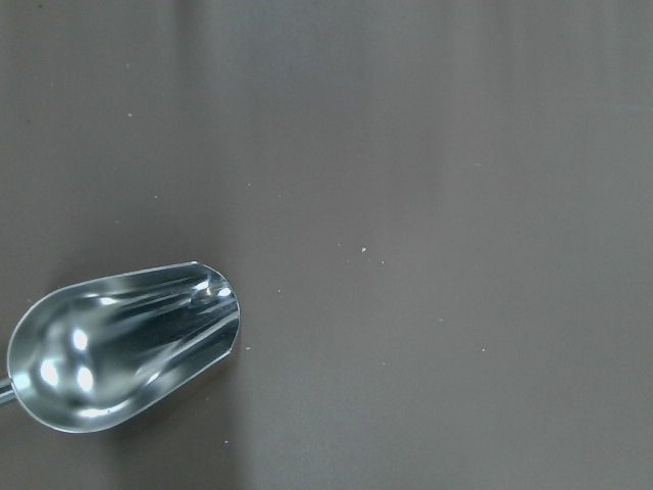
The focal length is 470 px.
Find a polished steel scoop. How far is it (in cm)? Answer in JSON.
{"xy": [105, 346], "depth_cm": 33.3}
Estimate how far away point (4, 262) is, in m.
0.35
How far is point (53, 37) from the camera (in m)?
0.35
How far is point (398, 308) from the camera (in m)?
0.37
